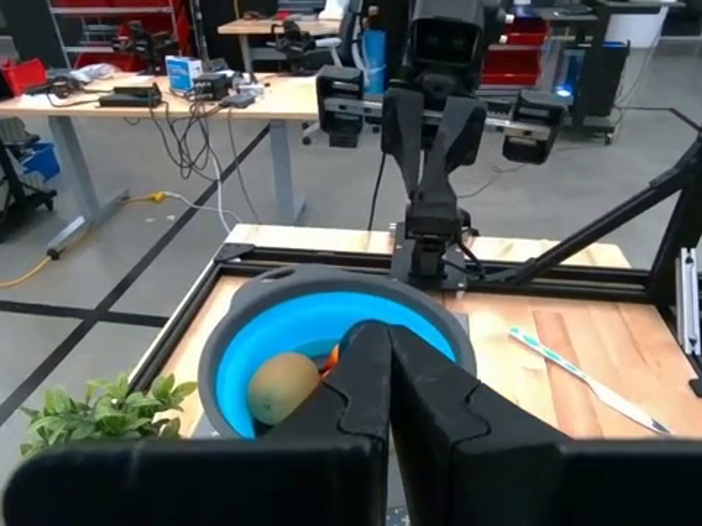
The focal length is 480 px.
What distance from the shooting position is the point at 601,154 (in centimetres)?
359.2

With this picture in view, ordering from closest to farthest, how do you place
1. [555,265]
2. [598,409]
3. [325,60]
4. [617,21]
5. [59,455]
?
[59,455]
[598,409]
[555,265]
[325,60]
[617,21]

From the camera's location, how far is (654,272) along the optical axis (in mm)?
744

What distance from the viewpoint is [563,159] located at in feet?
11.477

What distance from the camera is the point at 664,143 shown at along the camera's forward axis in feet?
12.286

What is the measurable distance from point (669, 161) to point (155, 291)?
358.8cm

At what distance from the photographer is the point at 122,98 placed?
210.6 centimetres

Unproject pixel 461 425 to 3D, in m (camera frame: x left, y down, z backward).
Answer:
(-0.015, 0.022, -0.063)

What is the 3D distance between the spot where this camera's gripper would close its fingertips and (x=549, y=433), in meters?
0.052

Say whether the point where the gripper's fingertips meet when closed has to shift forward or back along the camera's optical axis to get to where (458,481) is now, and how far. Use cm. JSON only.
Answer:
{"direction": "back", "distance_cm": 5.1}

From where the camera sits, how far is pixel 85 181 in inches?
109.04

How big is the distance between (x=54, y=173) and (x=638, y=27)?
14.401 feet

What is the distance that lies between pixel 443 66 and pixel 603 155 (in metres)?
3.737

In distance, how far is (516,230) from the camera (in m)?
2.662

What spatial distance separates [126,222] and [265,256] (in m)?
2.352

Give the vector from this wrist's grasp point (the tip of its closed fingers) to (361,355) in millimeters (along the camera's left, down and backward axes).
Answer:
(7, -3, 23)

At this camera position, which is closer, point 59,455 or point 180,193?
point 59,455

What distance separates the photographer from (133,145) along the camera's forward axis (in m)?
3.936

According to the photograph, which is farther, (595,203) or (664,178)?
(595,203)

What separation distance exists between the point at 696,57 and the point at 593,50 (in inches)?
112.96

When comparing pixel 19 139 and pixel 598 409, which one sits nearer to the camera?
pixel 598 409

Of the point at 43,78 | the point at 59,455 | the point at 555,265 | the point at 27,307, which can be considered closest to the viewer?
the point at 59,455

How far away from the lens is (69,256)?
2565 mm

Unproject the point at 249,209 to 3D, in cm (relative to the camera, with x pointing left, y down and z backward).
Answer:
(63.6, -33.2, -294.9)

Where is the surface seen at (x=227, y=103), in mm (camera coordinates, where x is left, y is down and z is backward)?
(546, -705, -2079)

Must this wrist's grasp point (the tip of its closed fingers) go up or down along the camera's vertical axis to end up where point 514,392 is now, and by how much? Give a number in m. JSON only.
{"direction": "down", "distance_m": 0.149}

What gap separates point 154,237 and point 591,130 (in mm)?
3387
